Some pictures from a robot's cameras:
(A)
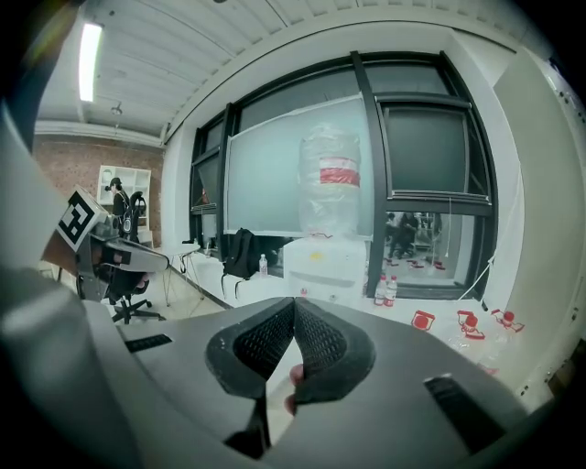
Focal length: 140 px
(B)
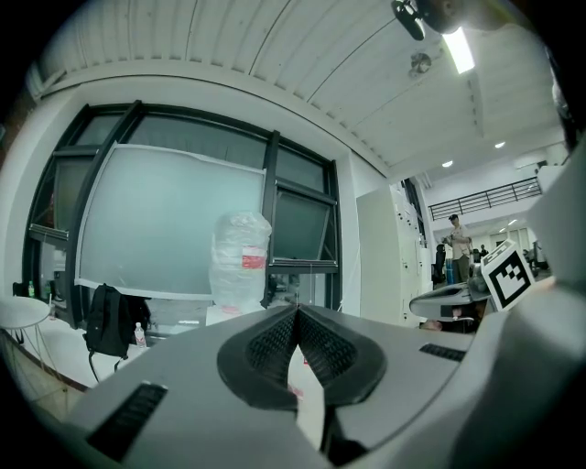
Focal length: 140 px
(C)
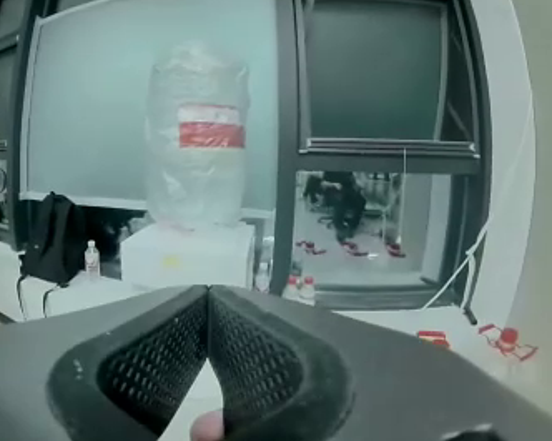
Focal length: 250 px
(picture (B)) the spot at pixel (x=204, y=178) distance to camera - 1.04 m.
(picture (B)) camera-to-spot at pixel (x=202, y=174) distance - 1.04 m.
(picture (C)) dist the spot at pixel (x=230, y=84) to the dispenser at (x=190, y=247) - 0.38 m.
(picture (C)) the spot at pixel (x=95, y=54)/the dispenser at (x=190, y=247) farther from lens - The spot at pixel (x=95, y=54).
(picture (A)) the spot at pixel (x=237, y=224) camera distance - 1.57 m.
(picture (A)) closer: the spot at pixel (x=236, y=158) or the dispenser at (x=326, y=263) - The dispenser at (x=326, y=263).
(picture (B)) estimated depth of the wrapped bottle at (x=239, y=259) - 0.54 m.
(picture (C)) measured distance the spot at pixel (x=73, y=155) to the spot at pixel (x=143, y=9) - 0.94 m.
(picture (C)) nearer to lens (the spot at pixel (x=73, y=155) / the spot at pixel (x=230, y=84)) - The spot at pixel (x=230, y=84).
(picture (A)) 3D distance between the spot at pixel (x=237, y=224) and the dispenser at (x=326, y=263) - 1.37 m.
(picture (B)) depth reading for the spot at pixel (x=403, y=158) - 1.94 m.
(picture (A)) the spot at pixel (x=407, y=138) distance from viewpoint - 0.74 m.
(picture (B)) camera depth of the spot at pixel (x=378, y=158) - 2.03 m.
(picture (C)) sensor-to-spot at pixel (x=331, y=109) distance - 1.07 m.
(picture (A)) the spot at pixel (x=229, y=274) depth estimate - 1.25 m.
